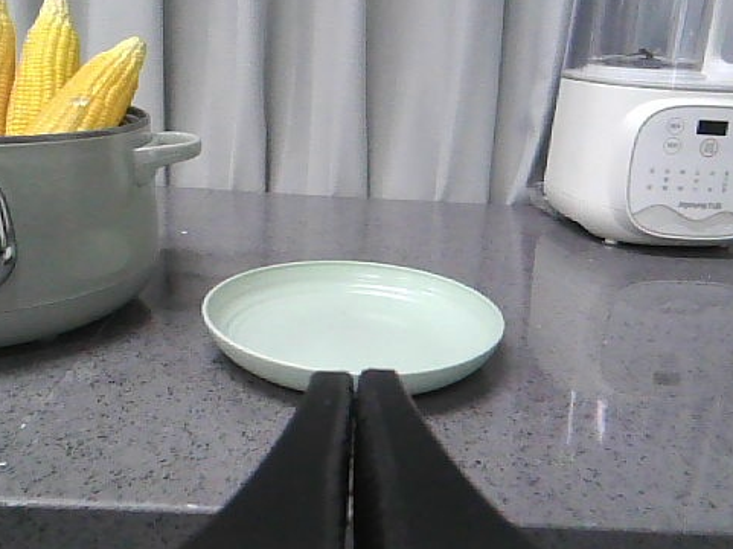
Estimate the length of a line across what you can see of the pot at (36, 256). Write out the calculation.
Actual size ≈ 12.1 cm
Edge pixels: (23, 137), (46, 335)
Size in the image = √((46 - 23)² + (335 - 137)²) = 199 px
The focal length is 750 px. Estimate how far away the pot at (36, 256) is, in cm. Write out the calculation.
Distance from the camera = focal length · actual size / size in the image = 750 · 12.1 / 199 = 45.6 cm
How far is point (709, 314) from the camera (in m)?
0.613
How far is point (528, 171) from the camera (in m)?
0.947
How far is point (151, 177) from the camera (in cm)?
51.1
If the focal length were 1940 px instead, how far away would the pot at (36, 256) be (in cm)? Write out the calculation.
Distance from the camera = focal length · actual size / size in the image = 1940 · 12.1 / 199 = 118.0 cm
